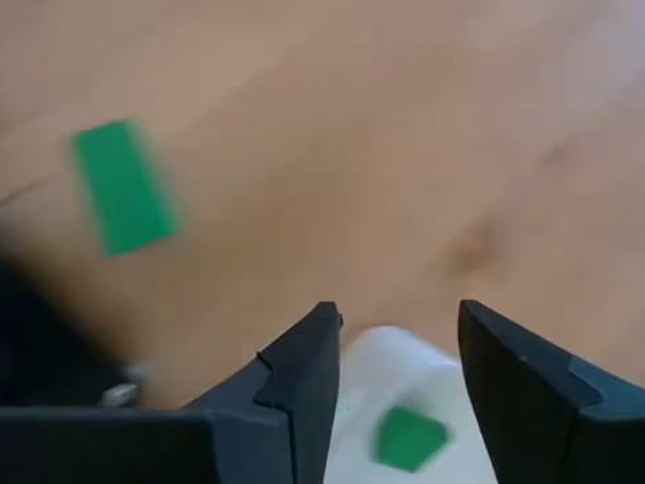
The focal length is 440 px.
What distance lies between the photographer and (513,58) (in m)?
0.251

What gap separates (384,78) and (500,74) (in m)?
0.073

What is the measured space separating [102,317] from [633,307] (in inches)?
13.40

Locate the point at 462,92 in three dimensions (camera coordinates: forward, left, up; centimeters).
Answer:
(24.8, -8.2, 8.7)

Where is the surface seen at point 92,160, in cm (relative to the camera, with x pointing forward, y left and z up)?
(21.5, 11.0, 3.9)

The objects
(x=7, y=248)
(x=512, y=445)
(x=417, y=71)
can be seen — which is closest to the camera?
(x=512, y=445)

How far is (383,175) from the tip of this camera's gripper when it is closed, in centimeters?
15.0

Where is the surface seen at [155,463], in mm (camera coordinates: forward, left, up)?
(37, 14, -19)

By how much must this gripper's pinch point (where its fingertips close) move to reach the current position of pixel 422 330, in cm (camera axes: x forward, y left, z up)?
(15.5, -4.4, -3.4)

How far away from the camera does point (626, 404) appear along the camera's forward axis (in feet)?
0.183

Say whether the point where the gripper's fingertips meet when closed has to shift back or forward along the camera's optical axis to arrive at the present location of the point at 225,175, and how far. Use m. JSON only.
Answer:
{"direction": "forward", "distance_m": 0.120}

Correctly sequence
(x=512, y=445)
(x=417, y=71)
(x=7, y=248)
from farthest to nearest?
(x=417, y=71), (x=7, y=248), (x=512, y=445)

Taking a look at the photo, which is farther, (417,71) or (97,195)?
(417,71)

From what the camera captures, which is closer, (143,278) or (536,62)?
(143,278)

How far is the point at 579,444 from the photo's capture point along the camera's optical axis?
50 mm

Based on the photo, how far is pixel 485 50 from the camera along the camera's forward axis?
0.812 ft

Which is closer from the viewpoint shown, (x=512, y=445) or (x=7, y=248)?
(x=512, y=445)

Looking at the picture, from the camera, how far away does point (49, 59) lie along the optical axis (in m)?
0.206

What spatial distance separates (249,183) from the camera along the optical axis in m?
0.231

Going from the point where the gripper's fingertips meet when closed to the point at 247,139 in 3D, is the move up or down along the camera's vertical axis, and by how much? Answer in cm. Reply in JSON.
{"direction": "up", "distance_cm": 7.3}

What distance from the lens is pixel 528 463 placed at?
0.062 metres

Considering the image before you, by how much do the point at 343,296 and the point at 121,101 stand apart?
0.150m

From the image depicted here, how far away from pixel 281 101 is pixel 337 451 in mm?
199

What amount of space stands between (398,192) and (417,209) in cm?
1.5

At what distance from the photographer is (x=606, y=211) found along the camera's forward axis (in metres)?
0.279

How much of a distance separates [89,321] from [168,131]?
0.339 feet

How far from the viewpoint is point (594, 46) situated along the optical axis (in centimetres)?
26.1
